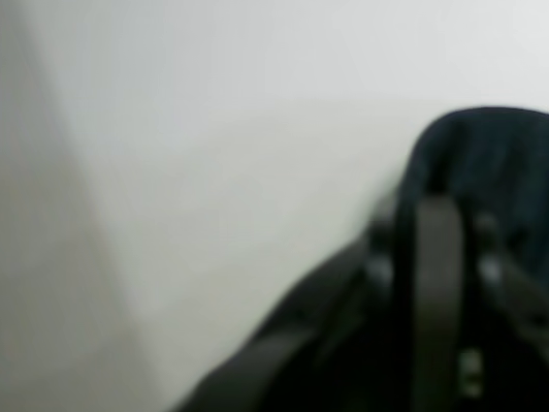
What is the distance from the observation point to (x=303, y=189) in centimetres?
12.7

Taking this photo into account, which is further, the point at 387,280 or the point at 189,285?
the point at 189,285

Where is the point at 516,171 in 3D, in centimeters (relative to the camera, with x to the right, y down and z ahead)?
(5.1, -0.8, 11.3)

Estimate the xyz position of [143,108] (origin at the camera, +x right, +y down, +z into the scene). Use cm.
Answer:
(-2.7, -2.1, 13.7)

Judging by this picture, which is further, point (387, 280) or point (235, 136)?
point (235, 136)

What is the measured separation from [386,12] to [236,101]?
0.124 feet

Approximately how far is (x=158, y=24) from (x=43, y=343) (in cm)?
7.6

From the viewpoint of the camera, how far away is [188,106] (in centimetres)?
13.5

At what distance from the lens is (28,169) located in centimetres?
14.4

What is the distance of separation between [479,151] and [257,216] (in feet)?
0.17

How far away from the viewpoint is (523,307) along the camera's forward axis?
8.1 centimetres

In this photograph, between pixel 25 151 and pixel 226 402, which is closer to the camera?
pixel 226 402

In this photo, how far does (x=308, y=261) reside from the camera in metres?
0.13

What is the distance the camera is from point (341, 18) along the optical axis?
12.6 cm

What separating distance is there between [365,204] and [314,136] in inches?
0.73

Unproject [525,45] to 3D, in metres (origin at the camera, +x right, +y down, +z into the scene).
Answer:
(0.054, -0.035, 0.116)

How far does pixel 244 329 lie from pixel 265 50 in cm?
6.2

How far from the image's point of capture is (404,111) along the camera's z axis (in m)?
0.12

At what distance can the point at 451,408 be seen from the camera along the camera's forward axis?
0.309ft

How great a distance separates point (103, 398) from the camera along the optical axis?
13.7 cm

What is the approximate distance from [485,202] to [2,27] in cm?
11.3

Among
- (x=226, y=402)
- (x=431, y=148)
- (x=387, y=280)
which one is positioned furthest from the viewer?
(x=431, y=148)

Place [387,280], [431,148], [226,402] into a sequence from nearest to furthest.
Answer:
[226,402] < [387,280] < [431,148]
